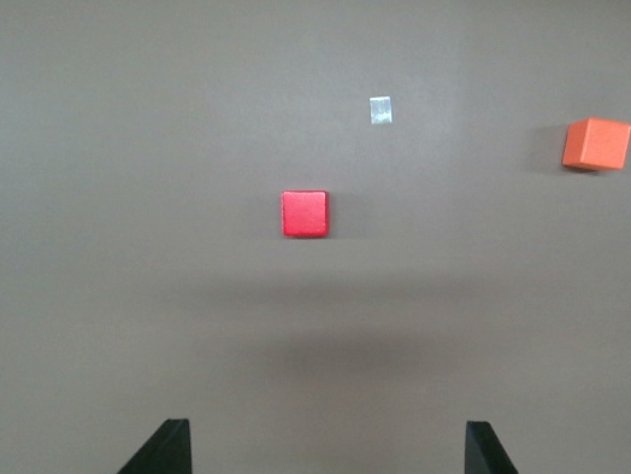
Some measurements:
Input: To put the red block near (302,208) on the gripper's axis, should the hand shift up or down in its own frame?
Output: up
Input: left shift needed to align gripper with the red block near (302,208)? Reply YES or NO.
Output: YES.
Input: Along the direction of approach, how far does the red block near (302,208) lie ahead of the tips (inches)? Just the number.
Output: 13.9
